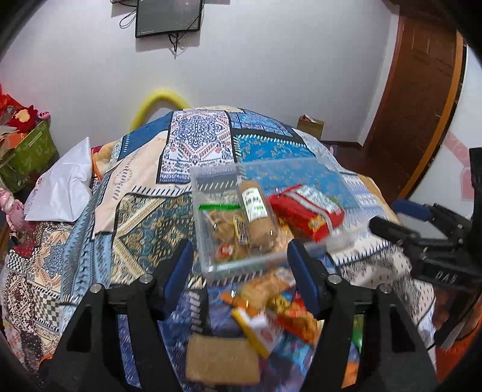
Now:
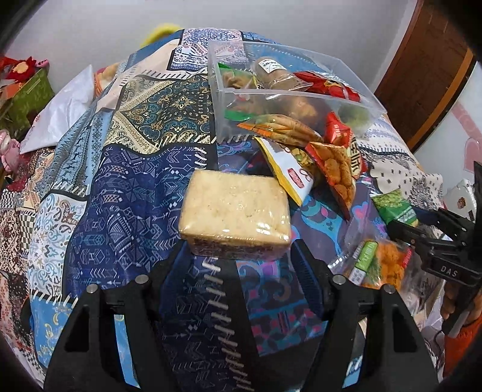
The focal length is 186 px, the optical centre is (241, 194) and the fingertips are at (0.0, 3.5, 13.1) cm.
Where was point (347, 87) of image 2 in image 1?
[332, 212]
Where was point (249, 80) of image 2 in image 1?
[231, 231]
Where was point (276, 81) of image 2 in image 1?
[255, 238]
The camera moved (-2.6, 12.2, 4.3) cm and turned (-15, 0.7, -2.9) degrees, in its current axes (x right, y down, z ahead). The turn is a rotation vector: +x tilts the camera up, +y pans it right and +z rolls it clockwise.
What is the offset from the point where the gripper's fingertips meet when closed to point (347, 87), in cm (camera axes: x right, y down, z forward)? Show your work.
In image 1: (332, 212)
Lens distortion: too large to triangulate
Depth ~ 19.2 cm
Right of the camera ~ 14.6 cm
Down from the camera ~ -14.8 cm
From the fingertips = (right, down, depth) - fingertips = (14.6, -14.8, 19.2) - (0.0, 3.5, 13.1) = (14.6, -18.3, 6.1) cm
If I closed now, would that point be between the fingertips? no
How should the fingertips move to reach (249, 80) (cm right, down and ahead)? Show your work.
In image 1: (231, 231)
Lens distortion: too large to triangulate
Depth ~ 19.7 cm
Right of the camera ~ 1.1 cm
Down from the camera ~ -14.0 cm
From the fingertips = (right, down, depth) - fingertips = (1.1, -14.0, 19.7) - (0.0, 3.5, 13.1) = (1.1, -17.5, 6.6) cm
If I closed now, would that point be between the fingertips? no
